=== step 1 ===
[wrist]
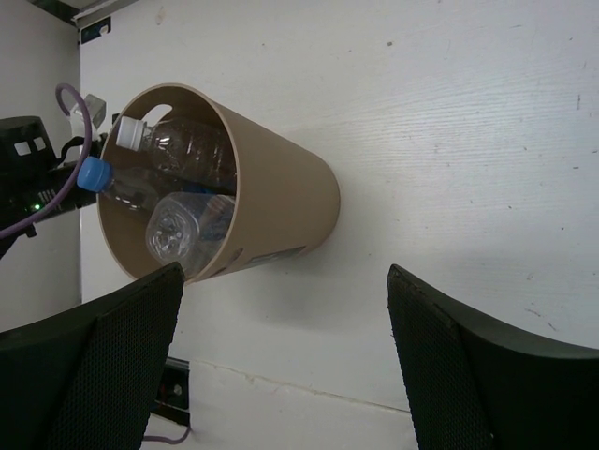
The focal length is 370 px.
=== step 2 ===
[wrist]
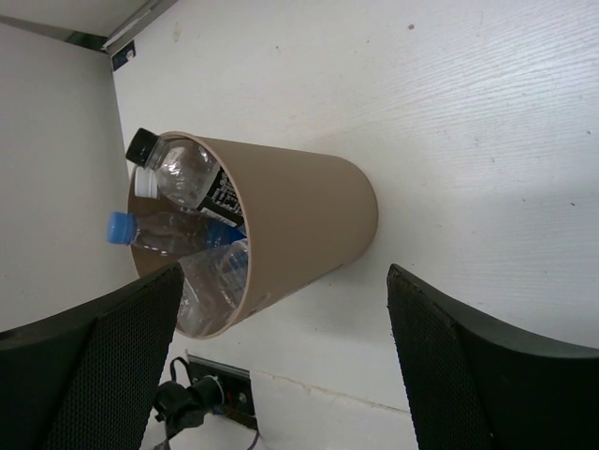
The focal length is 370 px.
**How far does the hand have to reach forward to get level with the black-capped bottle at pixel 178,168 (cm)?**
About 15.1 cm

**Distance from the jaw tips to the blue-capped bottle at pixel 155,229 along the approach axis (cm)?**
About 15.9 cm

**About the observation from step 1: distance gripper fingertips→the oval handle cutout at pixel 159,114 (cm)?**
About 31.7 cm

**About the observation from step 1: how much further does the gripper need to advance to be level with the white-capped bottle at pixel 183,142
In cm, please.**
About 22.3 cm

